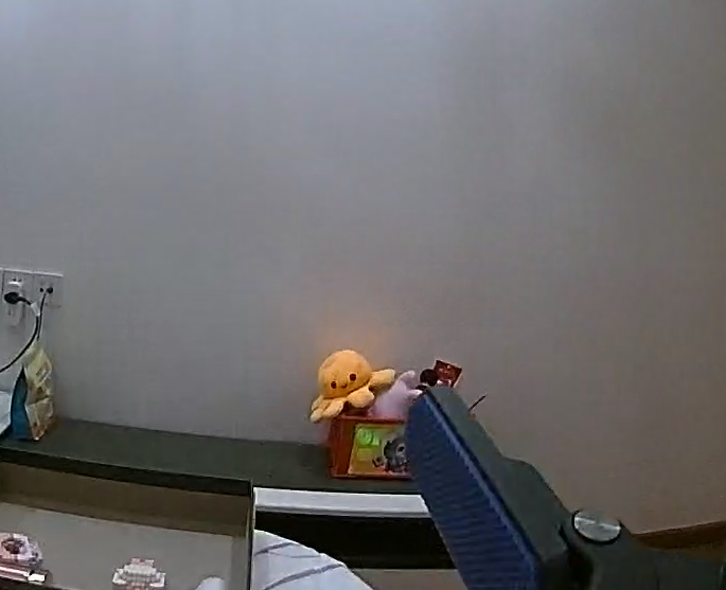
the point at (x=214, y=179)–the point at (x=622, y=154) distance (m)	1.1
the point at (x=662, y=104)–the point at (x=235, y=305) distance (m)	1.4
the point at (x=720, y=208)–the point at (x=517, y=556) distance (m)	2.1
